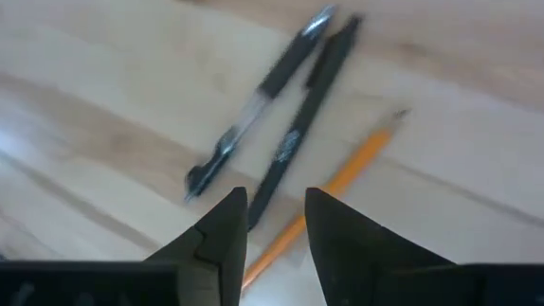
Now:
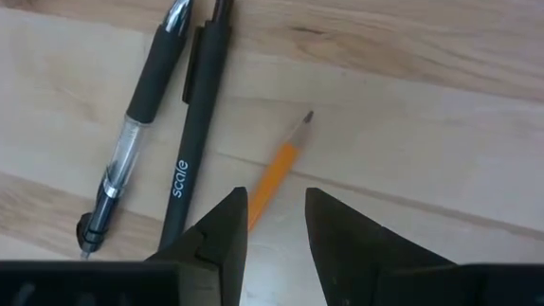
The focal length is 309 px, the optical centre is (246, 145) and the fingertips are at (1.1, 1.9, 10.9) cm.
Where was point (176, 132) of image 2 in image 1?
[292, 109]
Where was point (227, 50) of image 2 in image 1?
[348, 54]
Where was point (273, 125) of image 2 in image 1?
[369, 116]
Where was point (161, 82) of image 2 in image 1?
[292, 71]
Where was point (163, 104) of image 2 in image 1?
[286, 88]
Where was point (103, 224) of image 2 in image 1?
[211, 175]
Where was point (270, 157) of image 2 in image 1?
[363, 141]
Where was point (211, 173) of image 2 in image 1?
[311, 147]
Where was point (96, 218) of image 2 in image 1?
[209, 169]
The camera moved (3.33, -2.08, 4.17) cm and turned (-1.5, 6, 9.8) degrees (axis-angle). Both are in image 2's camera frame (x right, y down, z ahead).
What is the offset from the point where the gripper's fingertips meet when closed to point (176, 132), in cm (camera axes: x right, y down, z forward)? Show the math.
Match in image 1: (292, 109)
Lens distortion: small
With the camera's turn undone = (292, 109) rotated by (1.5, -6, -9.8) degrees = (252, 97)
Shift in x = 252 - 176 = 76 px
Pixels from centre = 252 - 246 = 6 px
Depth = (focal length · move right - pixels from centre · move ahead) / shift = (309 · 3.33 - 6 · 4.17) / 76 = (1028.97 - 25.02) / 76 = 1003.95 / 76 = 13.2 cm
Right of the camera = (x - centre x) · depth / focal length = (176 - 246) · 13.2 / 309 = -3.0 cm
Down from the camera = (y - centre y) · depth / focal length = (132 - 145) · 13.2 / 309 = -0.6 cm
From the fingertips = (right, down, depth) - fingertips = (-3.0, -0.6, 13.2) - (1.1, 1.9, 10.9) = (-4.1, -2.5, 2.3) cm
Would closing now pinch that exact spot? no
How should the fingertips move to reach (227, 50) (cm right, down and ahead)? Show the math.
Match in image 1: (348, 54)
Lens distortion: small
With the camera's turn undone = (348, 54) rotated by (1.5, -6, -9.8) degrees = (297, 35)
Shift in x = 297 - 227 = 70 px
Pixels from centre = 297 - 246 = 51 px
Depth = (focal length · move right - pixels from centre · move ahead) / shift = (309 · 3.33 - 51 · 4.17) / 70 = (1028.97 - 212.67) / 70 = 816.3 / 70 = 11.7 cm
Right of the camera = (x - centre x) · depth / focal length = (227 - 246) · 11.7 / 309 = -0.7 cm
Down from the camera = (y - centre y) · depth / focal length = (50 - 145) · 11.7 / 309 = -3.6 cm
From the fingertips = (right, down, depth) - fingertips = (-0.7, -3.6, 11.7) - (1.1, 1.9, 10.9) = (-1.8, -5.5, 0.8) cm
Would closing now pinch that exact spot? no
